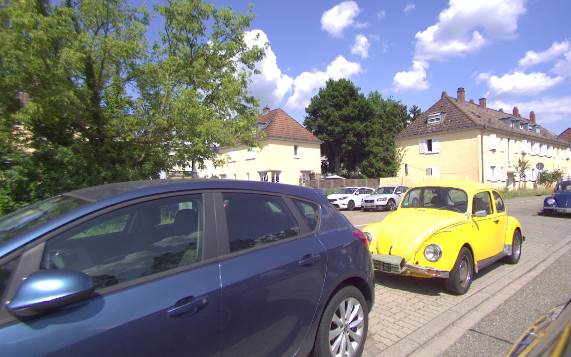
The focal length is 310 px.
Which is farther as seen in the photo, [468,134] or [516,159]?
[516,159]

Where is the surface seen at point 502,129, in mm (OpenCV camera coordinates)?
(21257, -4579, 30954)

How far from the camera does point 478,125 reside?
28587 millimetres

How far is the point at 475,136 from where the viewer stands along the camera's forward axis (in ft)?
95.1

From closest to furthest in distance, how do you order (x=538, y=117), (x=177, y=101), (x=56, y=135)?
(x=177, y=101) < (x=56, y=135) < (x=538, y=117)

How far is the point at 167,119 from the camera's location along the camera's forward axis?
9.94 meters

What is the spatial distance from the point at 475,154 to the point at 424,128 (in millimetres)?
5932

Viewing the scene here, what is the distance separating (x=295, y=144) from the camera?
35.1 m

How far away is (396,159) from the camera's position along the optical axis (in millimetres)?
28834

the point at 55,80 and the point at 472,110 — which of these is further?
the point at 472,110

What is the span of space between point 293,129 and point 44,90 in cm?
3021

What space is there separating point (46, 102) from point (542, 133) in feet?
165

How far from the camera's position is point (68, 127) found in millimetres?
11240

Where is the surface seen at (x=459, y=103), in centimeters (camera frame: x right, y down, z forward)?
(1806, -752, 3269)

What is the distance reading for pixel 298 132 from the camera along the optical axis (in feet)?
118

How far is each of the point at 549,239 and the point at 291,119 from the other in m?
30.8

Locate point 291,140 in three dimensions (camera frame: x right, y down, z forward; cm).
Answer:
(67, -406, 3446)

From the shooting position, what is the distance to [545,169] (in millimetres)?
35767

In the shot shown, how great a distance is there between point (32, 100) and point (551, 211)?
17.9m

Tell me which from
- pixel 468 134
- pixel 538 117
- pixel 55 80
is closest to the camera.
pixel 55 80

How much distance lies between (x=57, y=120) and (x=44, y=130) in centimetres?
93

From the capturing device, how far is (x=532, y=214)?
1251 cm
